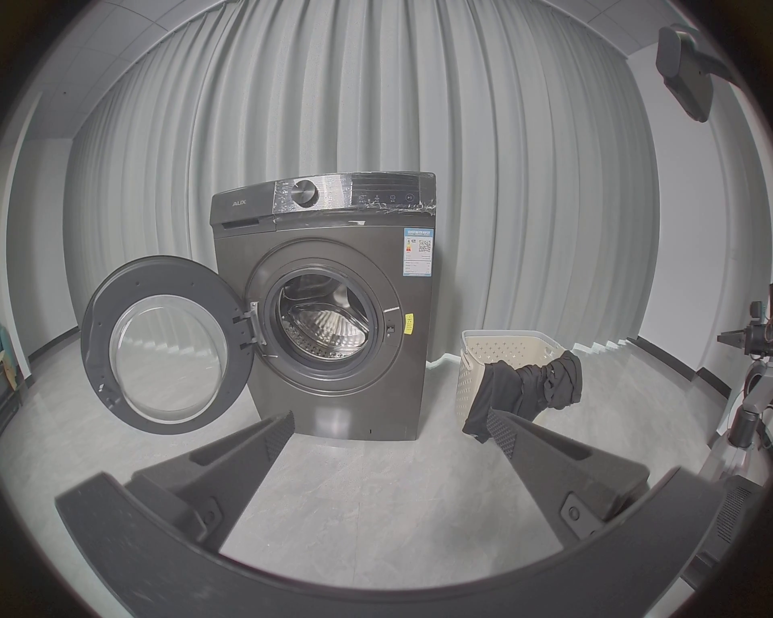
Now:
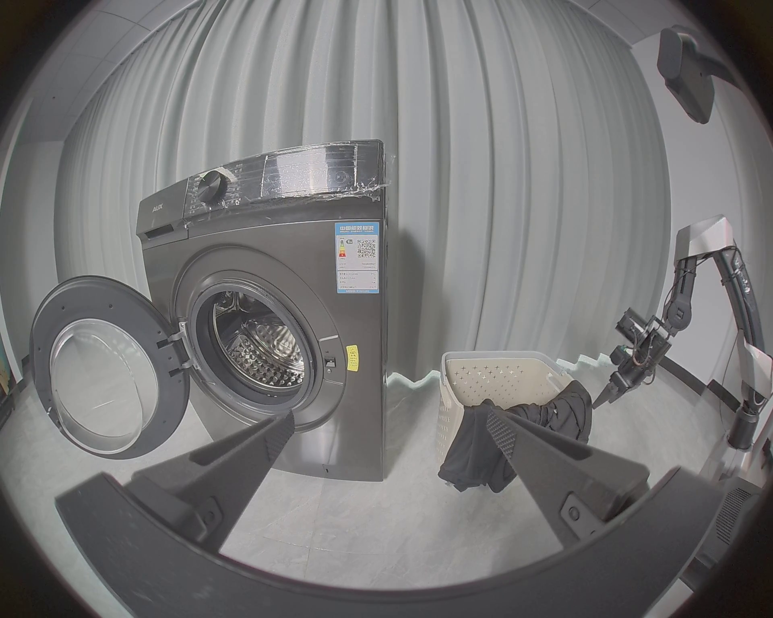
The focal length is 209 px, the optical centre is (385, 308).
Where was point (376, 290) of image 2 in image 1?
[429, 274]
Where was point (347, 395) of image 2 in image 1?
[400, 355]
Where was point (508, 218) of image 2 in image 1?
[510, 222]
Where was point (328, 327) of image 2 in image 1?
[392, 301]
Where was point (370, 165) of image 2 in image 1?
[429, 191]
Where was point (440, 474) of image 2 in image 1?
[464, 429]
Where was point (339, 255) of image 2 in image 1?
[406, 249]
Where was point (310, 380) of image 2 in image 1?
[372, 344]
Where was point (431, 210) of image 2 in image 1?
[448, 216]
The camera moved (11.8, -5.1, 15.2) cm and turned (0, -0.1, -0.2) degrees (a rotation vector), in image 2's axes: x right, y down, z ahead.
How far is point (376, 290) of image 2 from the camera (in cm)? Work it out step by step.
Match in image 1: (429, 274)
Lens distortion: small
With the camera's turn undone = (429, 274) rotated by (0, 0.1, 0.2) degrees = (429, 274)
Parallax in x = 429 - 376 = 53 px
Pixels from centre = 429 - 385 = 44 px
Depth = (focal length × move right - pixels from centre × move ahead) / parallax = (209 × 11.8 - 44 × 15.2) / 53 = (2466.2 - 668.8) / 53 = 1797.4 / 53 = 33.9 cm
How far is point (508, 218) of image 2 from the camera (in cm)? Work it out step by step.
Match in image 1: (510, 222)
Lens distortion: too large to triangulate
Estimated depth ≈ 79.3 cm
